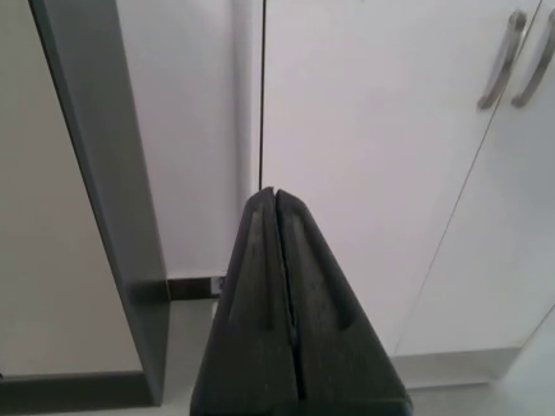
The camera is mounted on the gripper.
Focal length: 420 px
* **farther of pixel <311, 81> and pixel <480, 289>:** Pixel <480, 289>.
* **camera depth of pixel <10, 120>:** 0.417 m.
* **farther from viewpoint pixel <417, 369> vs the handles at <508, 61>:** Pixel <417, 369>.
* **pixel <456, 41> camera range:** 0.452 m.
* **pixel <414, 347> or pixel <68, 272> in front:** Pixel <68, 272>.
